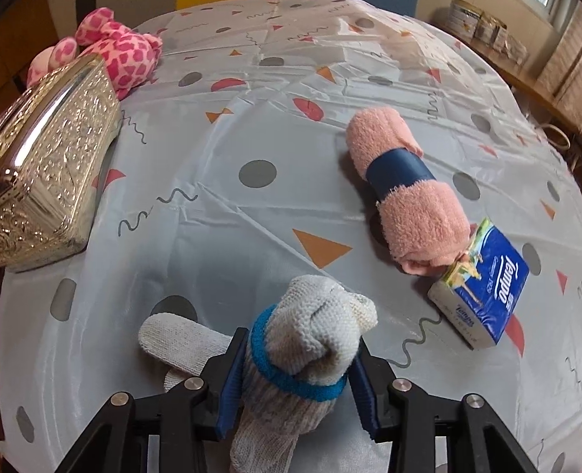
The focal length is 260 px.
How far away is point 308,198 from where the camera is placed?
172 millimetres

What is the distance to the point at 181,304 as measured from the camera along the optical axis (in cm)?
13.3

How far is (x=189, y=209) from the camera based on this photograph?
164 mm

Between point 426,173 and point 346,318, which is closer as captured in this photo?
point 346,318

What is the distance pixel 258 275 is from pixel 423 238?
9.3cm

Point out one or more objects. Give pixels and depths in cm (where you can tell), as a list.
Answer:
- blue Tempo tissue pack (485, 295): 11.1 cm
- blue band (397, 171)
- blue cuff (280, 377): 8.2 cm

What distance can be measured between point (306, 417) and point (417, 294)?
9.8 cm

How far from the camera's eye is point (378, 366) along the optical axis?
0.08 meters

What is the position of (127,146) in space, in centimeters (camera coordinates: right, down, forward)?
(-15.3, -9.0, 19.7)

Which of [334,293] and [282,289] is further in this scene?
[282,289]

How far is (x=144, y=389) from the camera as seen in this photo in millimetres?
106

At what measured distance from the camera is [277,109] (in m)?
0.22

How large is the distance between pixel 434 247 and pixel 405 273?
0.03 metres

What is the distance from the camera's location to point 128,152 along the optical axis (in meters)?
0.19

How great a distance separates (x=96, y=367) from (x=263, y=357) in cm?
11.5

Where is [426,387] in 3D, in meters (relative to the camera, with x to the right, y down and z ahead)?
(0.077, 0.082, 0.111)

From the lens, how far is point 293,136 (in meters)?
0.20

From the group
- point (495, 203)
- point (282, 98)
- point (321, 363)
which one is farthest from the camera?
point (282, 98)
